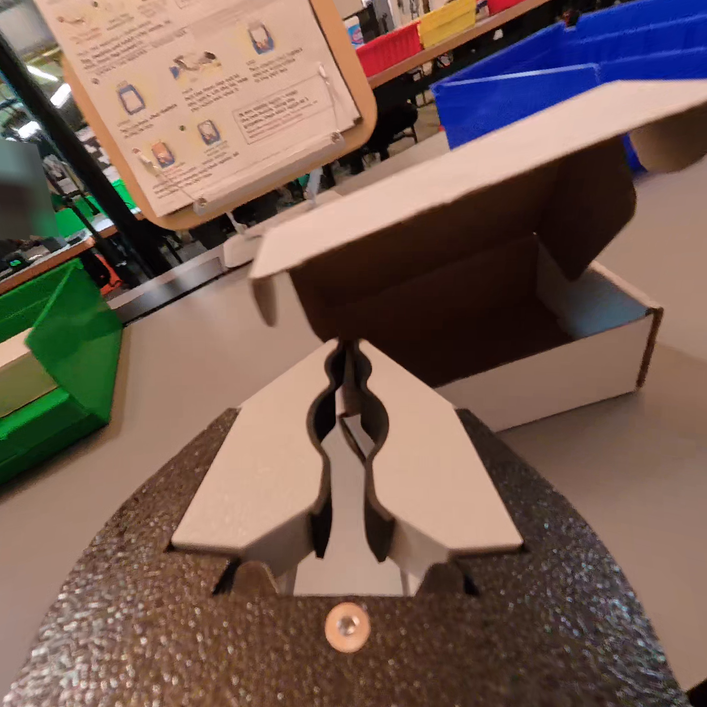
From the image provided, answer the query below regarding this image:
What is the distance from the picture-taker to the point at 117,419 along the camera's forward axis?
1.154 ft

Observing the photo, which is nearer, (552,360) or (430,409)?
(430,409)

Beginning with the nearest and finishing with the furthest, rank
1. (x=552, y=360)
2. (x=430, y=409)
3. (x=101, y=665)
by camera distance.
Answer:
(x=101, y=665) < (x=430, y=409) < (x=552, y=360)

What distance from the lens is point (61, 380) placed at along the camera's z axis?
30.4 centimetres

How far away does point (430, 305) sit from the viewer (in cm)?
23.3

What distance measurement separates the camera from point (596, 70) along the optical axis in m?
0.31

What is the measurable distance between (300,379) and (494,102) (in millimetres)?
470

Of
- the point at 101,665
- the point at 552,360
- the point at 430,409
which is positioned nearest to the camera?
the point at 101,665

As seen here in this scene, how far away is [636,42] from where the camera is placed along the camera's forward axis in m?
0.46

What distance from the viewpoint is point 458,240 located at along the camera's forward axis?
20.2 centimetres

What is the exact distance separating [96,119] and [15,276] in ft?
4.80

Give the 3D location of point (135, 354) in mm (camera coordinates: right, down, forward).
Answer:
(-274, 4, 454)

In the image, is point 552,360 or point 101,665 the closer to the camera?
point 101,665

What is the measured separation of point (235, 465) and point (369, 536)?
0.03 metres

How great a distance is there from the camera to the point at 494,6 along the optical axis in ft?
6.11

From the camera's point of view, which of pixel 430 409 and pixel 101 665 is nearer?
pixel 101 665

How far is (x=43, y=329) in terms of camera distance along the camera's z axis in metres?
0.32

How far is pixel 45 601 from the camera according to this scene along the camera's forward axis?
0.21m

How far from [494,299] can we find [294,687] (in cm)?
23.4

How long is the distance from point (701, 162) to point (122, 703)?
0.50 meters

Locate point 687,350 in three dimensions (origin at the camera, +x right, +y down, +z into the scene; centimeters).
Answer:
(18.5, 0.0, 20.1)

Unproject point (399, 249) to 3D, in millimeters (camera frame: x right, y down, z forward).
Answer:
(24, -53, 192)
